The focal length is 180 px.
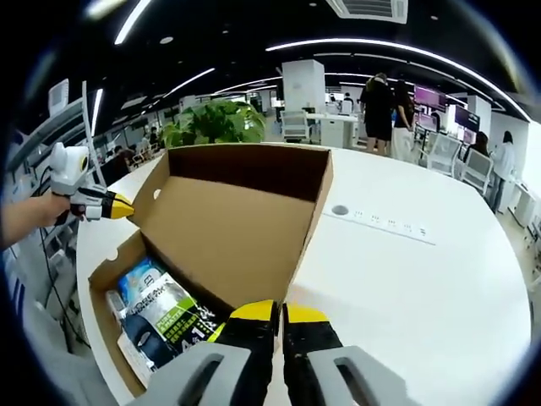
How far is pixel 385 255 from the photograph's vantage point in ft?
0.935

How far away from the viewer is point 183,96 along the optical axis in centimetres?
468.3

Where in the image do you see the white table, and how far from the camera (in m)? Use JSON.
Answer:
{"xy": [423, 279], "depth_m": 0.222}

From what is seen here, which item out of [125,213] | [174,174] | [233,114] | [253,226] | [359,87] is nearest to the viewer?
[253,226]

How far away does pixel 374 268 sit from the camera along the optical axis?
0.265 m

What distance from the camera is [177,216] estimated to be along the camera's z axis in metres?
0.228

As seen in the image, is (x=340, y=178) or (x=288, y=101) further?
(x=288, y=101)

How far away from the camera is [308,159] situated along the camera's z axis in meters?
0.165

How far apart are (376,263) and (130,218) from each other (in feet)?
1.467

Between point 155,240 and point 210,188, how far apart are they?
12.1 centimetres

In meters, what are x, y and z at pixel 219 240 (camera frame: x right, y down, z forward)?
(-0.064, 0.025, 0.187)

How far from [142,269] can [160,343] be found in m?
0.181

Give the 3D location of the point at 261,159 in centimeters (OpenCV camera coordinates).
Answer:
(-1.8, -6.5, 19.1)

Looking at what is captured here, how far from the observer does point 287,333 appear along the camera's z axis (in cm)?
7.1

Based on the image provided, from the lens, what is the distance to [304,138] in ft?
9.507

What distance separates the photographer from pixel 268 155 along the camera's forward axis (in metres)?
0.185

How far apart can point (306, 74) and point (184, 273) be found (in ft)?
18.553

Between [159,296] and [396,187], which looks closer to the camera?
[159,296]
